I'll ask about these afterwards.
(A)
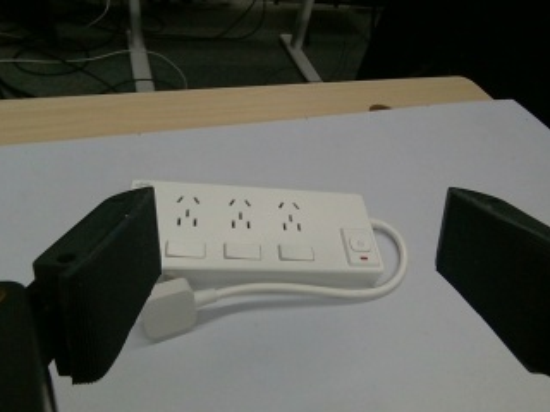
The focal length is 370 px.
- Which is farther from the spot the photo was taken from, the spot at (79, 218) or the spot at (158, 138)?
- The spot at (158, 138).
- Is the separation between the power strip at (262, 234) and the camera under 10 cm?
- No.
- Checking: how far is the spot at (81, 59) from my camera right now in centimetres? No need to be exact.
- ~162 cm.
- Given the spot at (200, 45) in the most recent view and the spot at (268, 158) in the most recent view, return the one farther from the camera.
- The spot at (200, 45) in the most recent view.
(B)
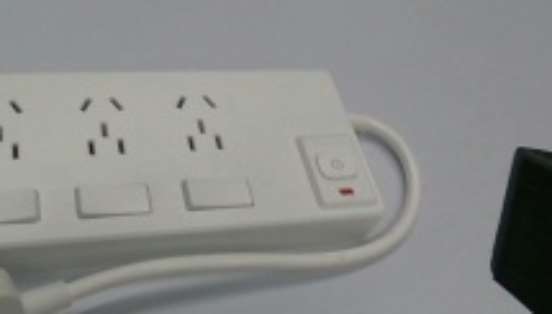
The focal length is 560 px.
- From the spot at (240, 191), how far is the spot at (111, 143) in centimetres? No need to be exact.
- ~6 cm.
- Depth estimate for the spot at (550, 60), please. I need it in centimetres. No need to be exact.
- ~40 cm.
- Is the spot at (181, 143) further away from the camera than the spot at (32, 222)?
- Yes.
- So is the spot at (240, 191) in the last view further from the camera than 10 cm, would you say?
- Yes.
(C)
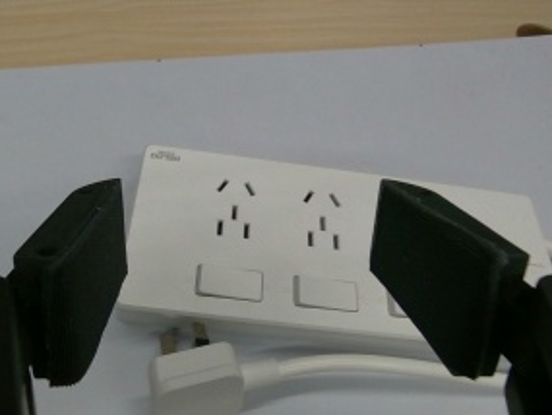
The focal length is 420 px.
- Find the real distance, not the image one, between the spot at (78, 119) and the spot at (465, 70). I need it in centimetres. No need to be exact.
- ~28 cm.
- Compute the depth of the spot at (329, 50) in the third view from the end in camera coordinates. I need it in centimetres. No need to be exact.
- ~205 cm.
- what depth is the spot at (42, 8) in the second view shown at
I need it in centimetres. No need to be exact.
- ~30 cm.
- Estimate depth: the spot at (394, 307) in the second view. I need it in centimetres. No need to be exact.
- ~25 cm.
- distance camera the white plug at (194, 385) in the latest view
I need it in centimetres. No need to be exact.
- ~15 cm.
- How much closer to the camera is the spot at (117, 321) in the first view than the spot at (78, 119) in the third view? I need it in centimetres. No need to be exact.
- 16 cm.
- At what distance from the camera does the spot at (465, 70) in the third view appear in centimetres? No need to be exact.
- ~33 cm.
